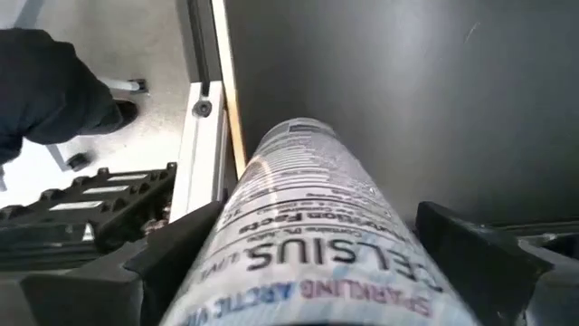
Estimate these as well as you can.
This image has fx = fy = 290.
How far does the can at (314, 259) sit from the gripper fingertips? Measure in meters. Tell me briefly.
Distance from the fingertips to the can at (314, 259): 0.062 metres.

